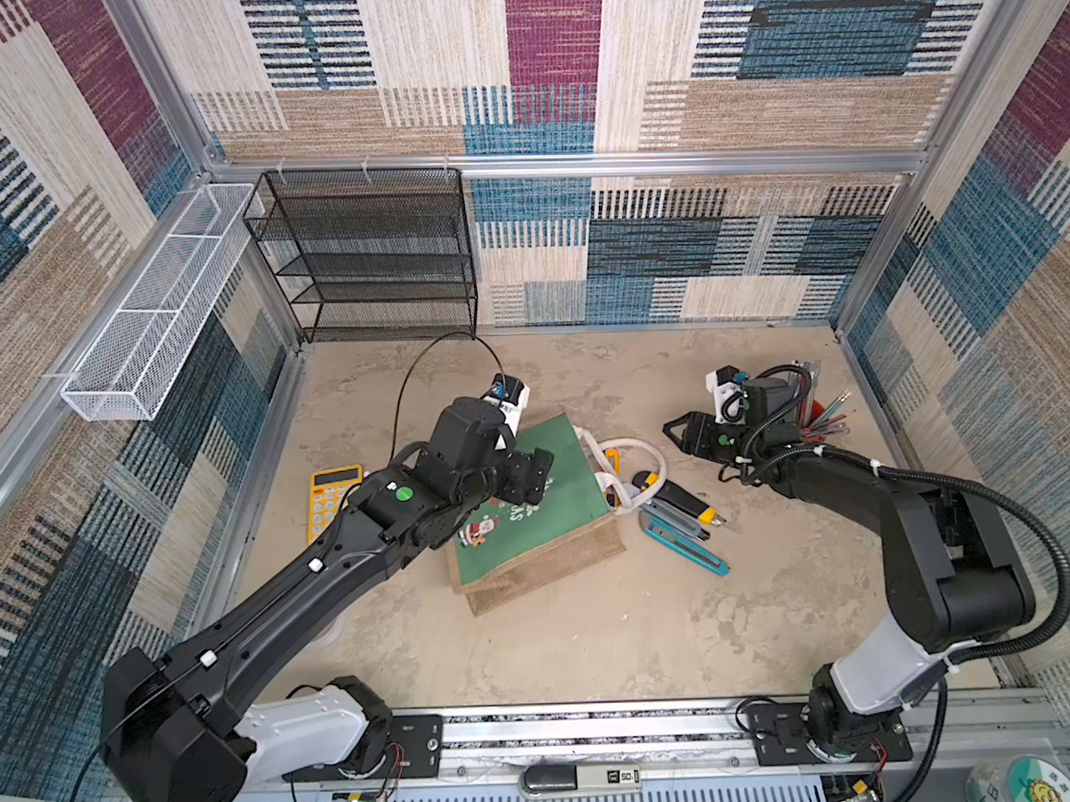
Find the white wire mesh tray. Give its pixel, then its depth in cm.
(219, 218), 93.7 cm
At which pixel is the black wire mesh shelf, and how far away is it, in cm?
(354, 253), 111.4 cm
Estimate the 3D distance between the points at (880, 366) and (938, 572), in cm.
77.6
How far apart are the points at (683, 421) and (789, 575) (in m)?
0.29
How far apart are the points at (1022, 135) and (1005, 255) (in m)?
0.16
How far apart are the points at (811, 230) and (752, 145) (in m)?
0.24
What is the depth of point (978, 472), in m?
0.89
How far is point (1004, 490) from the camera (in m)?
0.84
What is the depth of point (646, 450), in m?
1.02
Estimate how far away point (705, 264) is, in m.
1.16
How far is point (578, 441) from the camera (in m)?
0.92
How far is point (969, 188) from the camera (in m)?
0.89
